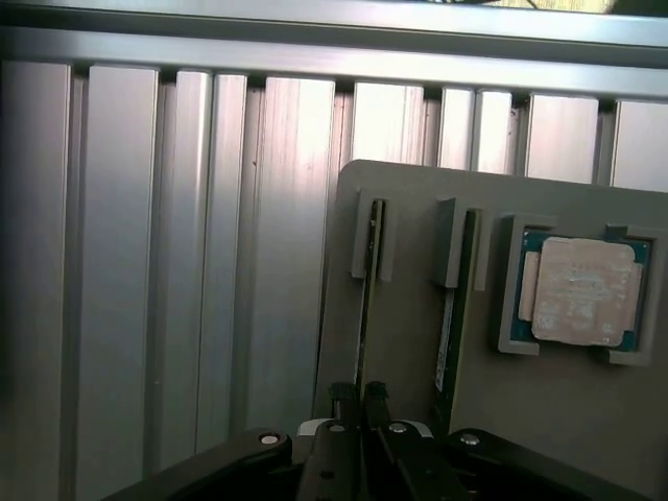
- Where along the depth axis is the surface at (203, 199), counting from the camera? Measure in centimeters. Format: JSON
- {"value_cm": 18.8}
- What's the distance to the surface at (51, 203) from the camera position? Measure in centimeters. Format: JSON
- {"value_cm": 18.6}
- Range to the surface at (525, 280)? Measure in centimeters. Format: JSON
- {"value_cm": 16.9}
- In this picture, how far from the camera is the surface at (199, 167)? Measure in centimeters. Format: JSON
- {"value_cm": 18.6}
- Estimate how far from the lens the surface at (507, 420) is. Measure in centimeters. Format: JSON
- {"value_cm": 18.3}
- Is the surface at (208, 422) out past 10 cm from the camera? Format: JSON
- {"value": true}
